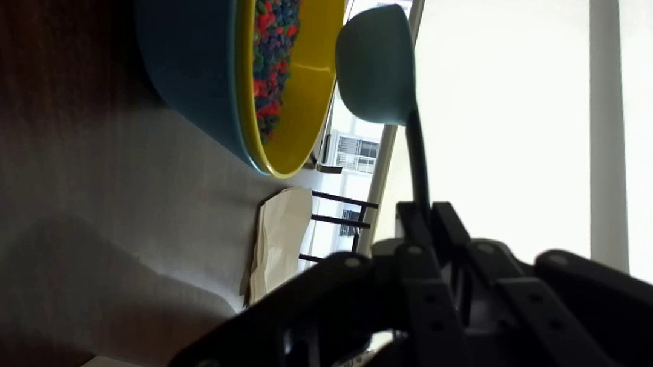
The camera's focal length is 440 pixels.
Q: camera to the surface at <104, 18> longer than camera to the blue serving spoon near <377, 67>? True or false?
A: true
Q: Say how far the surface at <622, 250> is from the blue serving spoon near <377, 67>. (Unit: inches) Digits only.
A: 53.1
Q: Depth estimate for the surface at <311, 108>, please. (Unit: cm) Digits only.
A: 33.1
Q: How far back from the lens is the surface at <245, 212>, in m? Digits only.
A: 0.451
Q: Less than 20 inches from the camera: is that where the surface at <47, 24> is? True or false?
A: true
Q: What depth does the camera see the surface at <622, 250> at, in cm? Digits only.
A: 122.3
